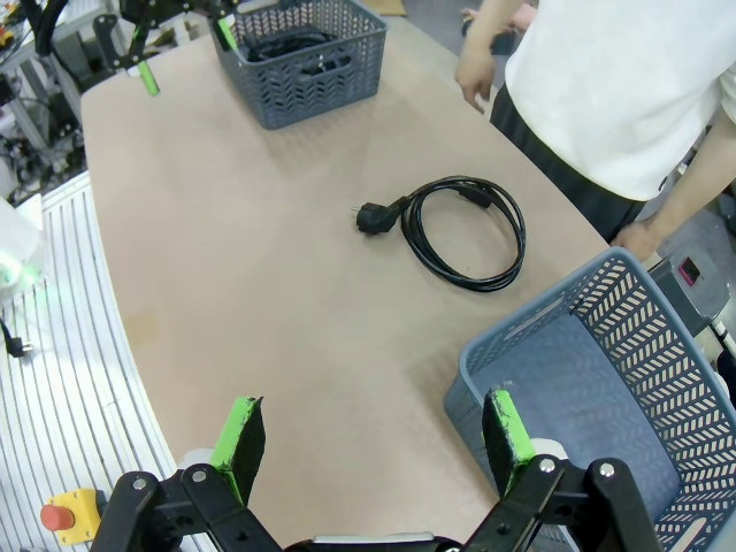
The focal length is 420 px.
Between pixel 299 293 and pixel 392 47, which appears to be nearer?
pixel 299 293

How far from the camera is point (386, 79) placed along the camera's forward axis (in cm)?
65.5

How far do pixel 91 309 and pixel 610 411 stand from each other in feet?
2.522

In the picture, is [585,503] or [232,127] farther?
[232,127]

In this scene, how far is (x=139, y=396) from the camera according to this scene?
0.529 metres

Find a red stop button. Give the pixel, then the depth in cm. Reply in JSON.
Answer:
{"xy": [58, 519], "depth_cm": 35.7}

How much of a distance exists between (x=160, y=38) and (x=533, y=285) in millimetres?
2647

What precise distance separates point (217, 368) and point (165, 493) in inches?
13.99

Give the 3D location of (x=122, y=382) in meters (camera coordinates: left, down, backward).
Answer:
(0.370, 0.147, -0.540)

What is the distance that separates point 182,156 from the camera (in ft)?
1.843

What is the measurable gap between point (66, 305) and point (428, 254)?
2.009ft

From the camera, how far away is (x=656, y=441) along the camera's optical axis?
383 millimetres

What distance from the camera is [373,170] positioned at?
0.553 m

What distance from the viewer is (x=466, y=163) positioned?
1.861ft

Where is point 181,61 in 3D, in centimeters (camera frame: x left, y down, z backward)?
(37.3, -44.2, -68.7)

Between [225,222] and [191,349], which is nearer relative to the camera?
[191,349]

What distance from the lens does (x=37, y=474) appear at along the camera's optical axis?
0.458 metres

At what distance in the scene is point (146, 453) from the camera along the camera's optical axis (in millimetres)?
492
